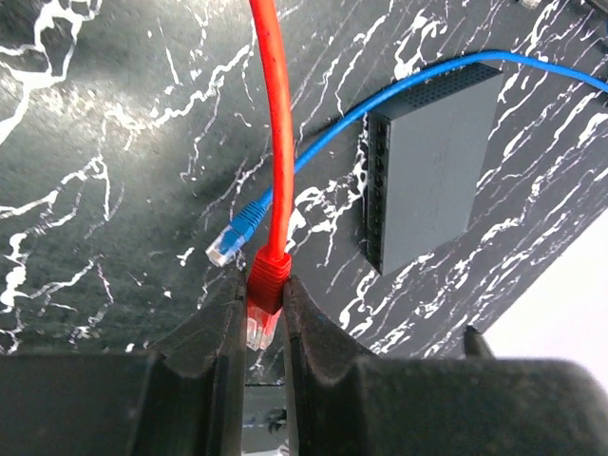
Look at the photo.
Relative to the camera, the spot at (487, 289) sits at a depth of 59.8 cm.
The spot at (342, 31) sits 24.2 cm from the camera.
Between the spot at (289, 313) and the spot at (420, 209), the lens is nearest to the spot at (289, 313).
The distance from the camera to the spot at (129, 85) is 19.7 cm.
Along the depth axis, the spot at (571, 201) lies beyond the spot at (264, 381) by 13.1 cm.
